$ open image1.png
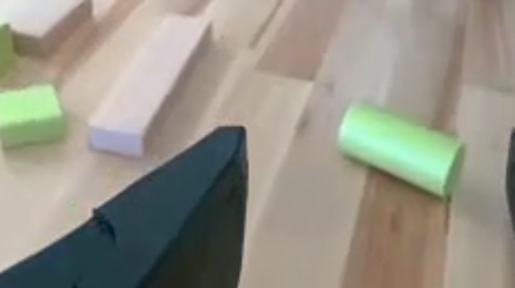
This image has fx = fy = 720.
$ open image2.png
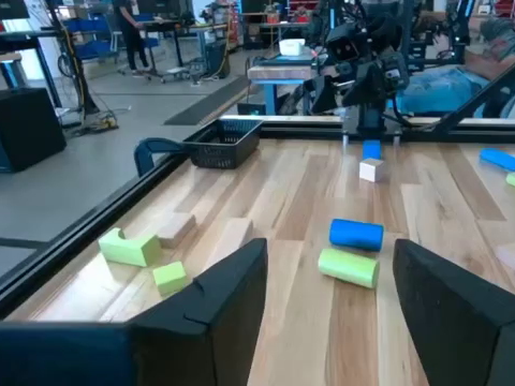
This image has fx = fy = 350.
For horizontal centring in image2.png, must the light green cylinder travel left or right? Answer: Left
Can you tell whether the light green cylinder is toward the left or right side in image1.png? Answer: Right
